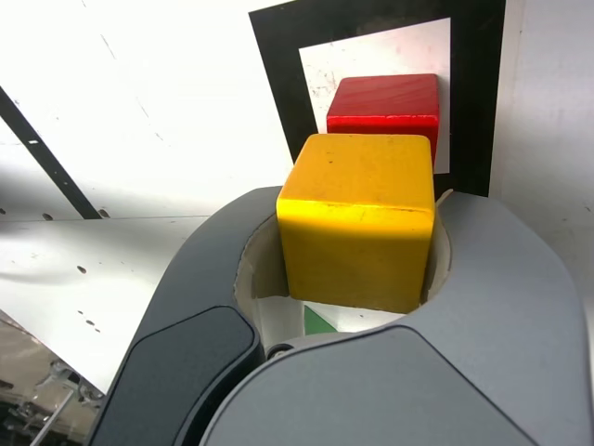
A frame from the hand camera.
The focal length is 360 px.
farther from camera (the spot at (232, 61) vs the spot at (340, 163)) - the spot at (232, 61)
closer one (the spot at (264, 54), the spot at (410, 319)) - the spot at (410, 319)
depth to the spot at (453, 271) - 7.3 centimeters
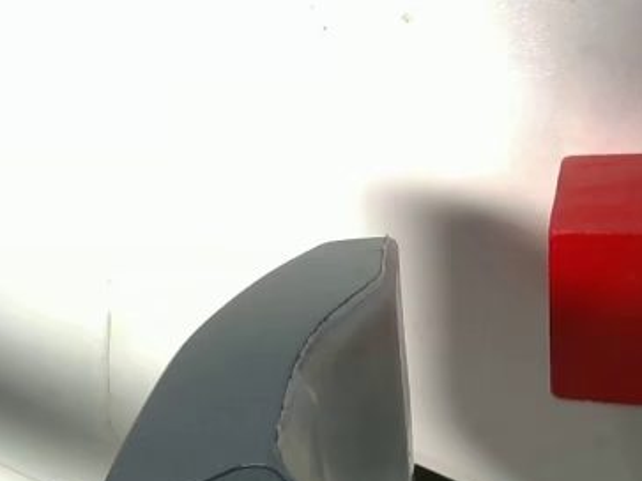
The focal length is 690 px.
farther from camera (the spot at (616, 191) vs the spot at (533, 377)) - the spot at (533, 377)
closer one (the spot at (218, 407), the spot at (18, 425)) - the spot at (218, 407)
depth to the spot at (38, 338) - 25.8 centimeters
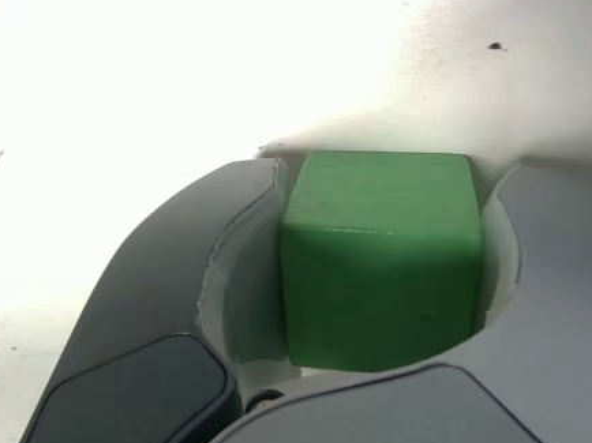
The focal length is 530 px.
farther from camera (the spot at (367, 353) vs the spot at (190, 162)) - the spot at (190, 162)
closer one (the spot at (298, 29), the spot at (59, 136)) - the spot at (298, 29)
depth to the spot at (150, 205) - 16.1 centimeters
